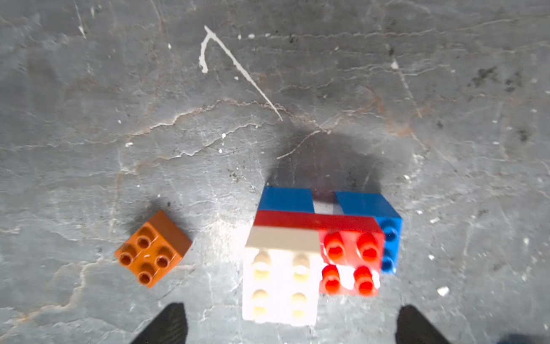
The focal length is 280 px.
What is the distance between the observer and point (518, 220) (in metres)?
0.18

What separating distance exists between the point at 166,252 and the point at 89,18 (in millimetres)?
134

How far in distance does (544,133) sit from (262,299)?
19.6cm

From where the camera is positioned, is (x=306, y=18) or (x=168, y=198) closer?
(x=306, y=18)

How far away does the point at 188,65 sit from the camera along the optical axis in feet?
0.56

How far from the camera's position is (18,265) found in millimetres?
208

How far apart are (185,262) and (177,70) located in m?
0.12

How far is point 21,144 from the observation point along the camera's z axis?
0.614 ft

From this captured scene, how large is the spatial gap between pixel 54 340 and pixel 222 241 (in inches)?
5.62

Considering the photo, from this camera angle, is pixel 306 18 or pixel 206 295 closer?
pixel 306 18

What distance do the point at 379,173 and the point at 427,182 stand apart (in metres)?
0.03

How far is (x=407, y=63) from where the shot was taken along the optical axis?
0.532 feet

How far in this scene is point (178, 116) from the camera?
0.583 ft

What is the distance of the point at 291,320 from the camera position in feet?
0.40

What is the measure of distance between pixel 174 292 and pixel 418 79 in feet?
0.68

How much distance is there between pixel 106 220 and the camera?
197 mm

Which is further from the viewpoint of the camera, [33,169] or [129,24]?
[33,169]

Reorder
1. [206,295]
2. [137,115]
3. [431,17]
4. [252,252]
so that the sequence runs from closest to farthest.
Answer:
[252,252] → [431,17] → [137,115] → [206,295]

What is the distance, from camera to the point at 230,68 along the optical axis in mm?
169

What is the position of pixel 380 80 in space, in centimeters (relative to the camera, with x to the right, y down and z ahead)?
(6.5, -5.2, 16.5)

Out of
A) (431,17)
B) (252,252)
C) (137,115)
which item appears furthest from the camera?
(137,115)

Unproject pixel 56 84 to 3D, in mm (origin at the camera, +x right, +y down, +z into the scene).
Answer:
(-130, -49, 177)

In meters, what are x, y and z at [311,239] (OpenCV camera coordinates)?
(0.016, 0.027, 0.123)
